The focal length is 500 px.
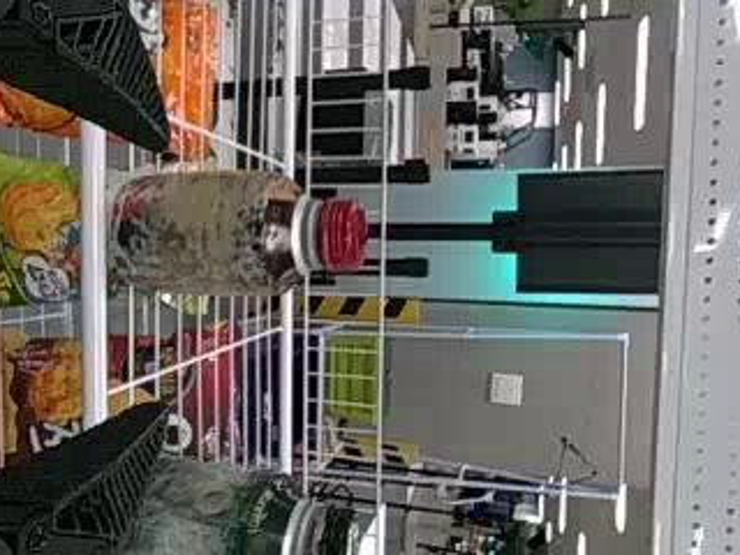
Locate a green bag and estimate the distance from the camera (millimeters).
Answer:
[21,227], 445 millimeters

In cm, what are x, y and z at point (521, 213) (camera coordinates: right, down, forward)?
(39.6, -16.7, 131.2)

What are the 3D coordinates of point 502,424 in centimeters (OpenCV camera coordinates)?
(54.2, 59.9, 204.3)

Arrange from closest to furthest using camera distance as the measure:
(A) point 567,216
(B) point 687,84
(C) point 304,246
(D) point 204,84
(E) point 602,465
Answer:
(C) point 304,246
(B) point 687,84
(D) point 204,84
(A) point 567,216
(E) point 602,465

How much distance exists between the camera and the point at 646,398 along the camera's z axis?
1.956 meters

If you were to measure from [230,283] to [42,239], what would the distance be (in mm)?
302

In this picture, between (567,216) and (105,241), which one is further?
(567,216)

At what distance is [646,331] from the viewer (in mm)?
1935

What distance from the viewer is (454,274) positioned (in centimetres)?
205.2

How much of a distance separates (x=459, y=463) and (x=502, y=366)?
1.429ft

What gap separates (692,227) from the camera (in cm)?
41.2

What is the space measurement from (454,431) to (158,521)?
1.969 metres

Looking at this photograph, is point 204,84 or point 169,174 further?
point 204,84

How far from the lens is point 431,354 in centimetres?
212.7

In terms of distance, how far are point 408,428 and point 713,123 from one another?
1.920m

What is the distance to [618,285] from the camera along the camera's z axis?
1328mm

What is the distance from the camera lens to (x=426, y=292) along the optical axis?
210.0 cm

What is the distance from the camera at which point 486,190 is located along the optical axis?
1964mm
